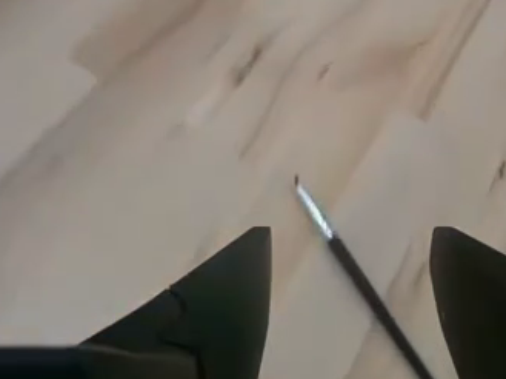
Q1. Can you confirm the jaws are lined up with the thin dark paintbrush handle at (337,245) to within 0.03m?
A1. No.

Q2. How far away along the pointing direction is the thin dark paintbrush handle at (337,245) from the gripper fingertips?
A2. 11.8cm.

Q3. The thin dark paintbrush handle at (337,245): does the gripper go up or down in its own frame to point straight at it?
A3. Down.

